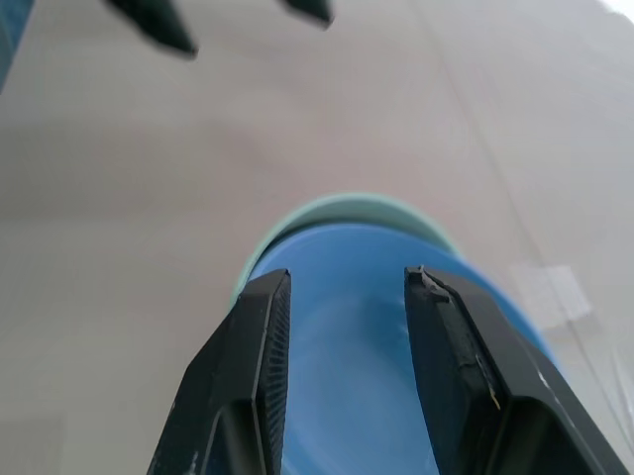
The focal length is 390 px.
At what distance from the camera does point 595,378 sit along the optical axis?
26.5 centimetres

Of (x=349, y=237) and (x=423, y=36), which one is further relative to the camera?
(x=423, y=36)

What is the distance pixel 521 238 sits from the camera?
1.004 feet

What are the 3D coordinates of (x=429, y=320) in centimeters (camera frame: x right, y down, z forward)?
(2.3, 1.6, 7.7)

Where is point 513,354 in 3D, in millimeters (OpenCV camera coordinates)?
(32, 18, 61)

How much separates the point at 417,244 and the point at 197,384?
131 mm

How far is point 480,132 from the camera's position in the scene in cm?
35.7

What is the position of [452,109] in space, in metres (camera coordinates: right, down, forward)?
(0.132, -0.120, 0.363)

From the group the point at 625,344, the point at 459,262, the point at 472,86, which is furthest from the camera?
the point at 472,86

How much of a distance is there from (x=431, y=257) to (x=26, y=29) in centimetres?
32.4

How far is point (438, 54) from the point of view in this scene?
402 mm

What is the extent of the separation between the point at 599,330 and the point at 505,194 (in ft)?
0.403

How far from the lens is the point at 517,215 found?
1.041ft

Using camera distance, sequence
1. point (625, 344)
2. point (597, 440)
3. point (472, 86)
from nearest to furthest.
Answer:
point (597, 440), point (625, 344), point (472, 86)

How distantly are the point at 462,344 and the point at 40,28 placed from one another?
0.357 metres

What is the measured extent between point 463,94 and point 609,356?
10.11 inches

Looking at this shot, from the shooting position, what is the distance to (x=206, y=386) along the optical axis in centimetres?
6.1

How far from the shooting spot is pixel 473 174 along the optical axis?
1.069ft

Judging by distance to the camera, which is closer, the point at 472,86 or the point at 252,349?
the point at 252,349

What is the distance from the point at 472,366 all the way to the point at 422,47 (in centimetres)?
41.4

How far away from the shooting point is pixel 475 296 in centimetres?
7.4

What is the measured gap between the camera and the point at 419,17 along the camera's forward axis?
427mm
